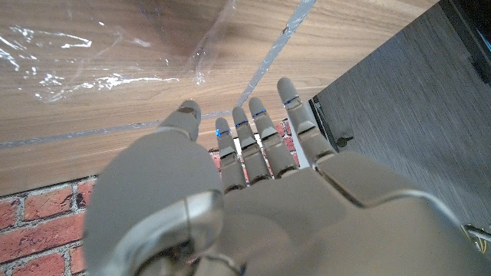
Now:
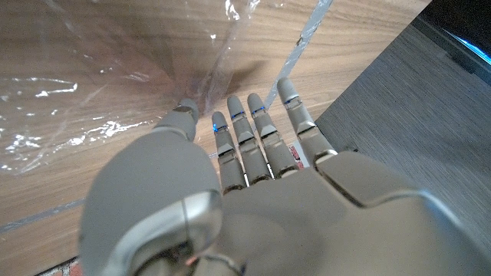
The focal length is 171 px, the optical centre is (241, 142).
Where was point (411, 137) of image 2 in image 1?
[406, 136]
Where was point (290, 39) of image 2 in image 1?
[276, 27]
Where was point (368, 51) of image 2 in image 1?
[361, 46]
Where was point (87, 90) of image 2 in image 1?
[98, 47]
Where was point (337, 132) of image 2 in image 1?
[338, 116]
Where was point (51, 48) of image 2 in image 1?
[74, 14]
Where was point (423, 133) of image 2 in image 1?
[419, 133]
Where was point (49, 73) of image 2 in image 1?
[71, 32]
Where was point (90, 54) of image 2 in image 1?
[102, 22]
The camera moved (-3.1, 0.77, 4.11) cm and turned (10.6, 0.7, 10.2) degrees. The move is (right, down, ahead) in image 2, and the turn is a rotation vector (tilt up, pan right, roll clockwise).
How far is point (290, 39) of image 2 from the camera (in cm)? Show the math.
In image 1: (276, 27)
Lens distortion: small, but non-square pixels can throw off triangulation
Depth by eye ≈ 17.1 cm
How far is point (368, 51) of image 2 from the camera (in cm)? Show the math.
In image 1: (361, 46)
Lens distortion: small, but non-square pixels can throw off triangulation
Depth by eye ≈ 28.2 cm
